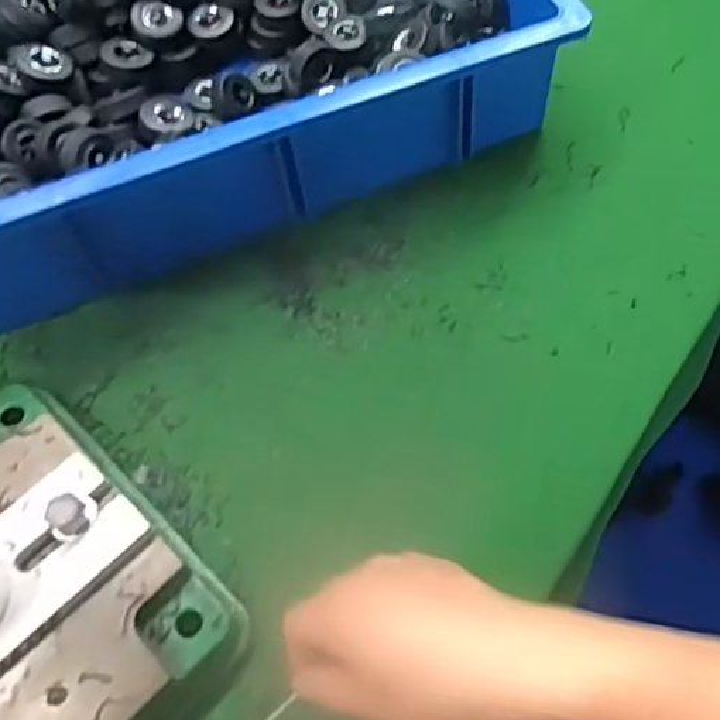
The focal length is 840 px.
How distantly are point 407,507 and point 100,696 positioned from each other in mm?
170

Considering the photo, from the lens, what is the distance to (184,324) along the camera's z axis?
1.852 feet

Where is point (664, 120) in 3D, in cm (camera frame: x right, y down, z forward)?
(23.8, -18.7, 61.3)

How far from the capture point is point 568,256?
1.841ft

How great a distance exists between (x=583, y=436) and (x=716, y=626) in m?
0.514

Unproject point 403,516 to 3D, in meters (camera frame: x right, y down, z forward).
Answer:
(0.027, 0.086, 0.492)

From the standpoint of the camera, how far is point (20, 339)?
563mm

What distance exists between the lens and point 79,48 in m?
0.629

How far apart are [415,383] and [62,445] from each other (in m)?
0.197

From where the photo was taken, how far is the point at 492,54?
51.9 cm

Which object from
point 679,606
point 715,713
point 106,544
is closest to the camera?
point 715,713

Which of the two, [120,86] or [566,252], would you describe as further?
[120,86]

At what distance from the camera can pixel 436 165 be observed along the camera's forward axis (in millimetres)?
599

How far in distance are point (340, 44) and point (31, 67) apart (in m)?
0.213

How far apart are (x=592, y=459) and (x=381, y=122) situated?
0.246 m

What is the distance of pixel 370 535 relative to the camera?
1.612ft

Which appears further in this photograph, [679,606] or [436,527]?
[679,606]

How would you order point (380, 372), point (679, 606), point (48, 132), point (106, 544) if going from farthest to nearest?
point (679, 606) → point (48, 132) → point (380, 372) → point (106, 544)

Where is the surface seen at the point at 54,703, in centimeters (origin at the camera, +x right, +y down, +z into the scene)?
(-13.1, 15.0, 42.8)

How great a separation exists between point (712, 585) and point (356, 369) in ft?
1.867

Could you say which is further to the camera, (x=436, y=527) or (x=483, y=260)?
(x=483, y=260)

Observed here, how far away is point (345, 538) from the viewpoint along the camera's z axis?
49.2 centimetres

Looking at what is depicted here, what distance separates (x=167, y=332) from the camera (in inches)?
22.19
